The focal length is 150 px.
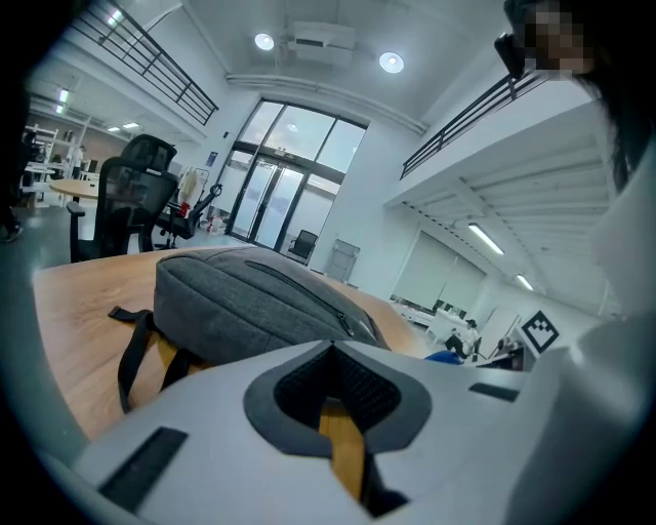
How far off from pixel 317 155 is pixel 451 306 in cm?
596.7

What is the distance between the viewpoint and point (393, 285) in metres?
3.919

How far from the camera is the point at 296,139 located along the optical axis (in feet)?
11.854

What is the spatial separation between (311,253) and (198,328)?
3.682 meters

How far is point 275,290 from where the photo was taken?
19.2 cm

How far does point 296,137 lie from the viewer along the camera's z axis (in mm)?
3601

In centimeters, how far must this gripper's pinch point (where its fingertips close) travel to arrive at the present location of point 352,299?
65.0

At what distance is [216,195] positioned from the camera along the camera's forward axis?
1.708 metres

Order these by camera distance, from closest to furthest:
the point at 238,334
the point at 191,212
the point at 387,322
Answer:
the point at 238,334 < the point at 387,322 < the point at 191,212

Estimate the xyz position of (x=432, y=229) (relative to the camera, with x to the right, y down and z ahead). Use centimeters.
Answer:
(276.6, -92.8, 370.7)

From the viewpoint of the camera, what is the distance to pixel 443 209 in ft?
9.179

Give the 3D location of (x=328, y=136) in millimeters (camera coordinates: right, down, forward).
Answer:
(-37, -3517, 3600)

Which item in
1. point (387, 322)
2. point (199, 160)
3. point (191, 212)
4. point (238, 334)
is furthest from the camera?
point (199, 160)

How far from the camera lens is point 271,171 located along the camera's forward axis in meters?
3.794

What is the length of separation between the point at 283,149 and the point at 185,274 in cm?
487.9

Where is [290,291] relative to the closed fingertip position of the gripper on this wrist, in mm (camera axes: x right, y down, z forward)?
(-61, -15, 95)

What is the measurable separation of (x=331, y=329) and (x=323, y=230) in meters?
3.637

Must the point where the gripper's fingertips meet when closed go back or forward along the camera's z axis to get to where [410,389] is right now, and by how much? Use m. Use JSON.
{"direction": "back", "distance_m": 0.060}

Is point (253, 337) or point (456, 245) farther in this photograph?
point (456, 245)

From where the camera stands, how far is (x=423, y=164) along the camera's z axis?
2.105 meters

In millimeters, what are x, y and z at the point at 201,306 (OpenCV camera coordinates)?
(-146, 49, 144)

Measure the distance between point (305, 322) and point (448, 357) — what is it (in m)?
0.240

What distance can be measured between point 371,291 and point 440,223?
8.604 feet

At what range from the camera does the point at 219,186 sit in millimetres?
1741

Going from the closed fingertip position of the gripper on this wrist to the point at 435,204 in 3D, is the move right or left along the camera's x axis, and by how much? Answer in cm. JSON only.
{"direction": "right", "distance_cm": 223.9}

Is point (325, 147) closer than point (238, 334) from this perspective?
No
